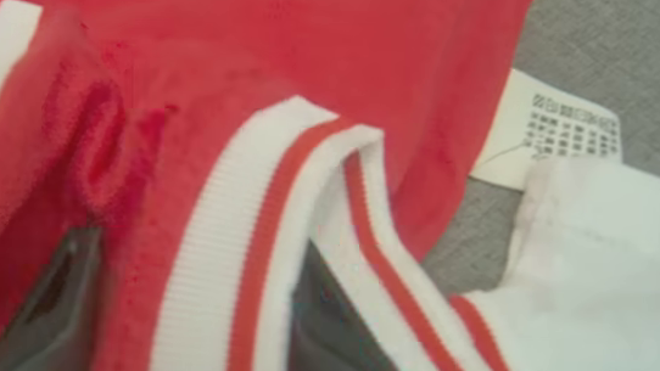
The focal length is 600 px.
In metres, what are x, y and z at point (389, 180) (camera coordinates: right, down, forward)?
(0.011, -0.001, 0.128)

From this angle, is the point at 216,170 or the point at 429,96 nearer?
the point at 216,170

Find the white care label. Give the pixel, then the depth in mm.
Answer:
[547,128], 154 mm

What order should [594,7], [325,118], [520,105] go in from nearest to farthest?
[325,118]
[520,105]
[594,7]

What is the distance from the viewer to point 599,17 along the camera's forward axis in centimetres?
18.9

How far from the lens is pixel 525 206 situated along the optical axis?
5.50 inches

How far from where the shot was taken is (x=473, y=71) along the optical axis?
0.493 ft

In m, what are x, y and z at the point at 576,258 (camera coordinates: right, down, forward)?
(0.046, 0.014, 0.132)

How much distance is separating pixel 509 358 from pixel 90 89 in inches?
3.33

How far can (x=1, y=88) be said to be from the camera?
8.7 centimetres

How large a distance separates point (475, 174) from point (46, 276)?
95 millimetres

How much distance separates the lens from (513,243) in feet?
0.443

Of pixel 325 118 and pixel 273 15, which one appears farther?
pixel 273 15

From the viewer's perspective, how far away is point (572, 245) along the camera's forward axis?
0.438ft

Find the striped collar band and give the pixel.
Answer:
(227, 270)

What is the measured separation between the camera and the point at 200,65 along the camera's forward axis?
4.53 inches

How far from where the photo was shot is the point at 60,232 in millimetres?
94

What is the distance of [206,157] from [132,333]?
0.030m
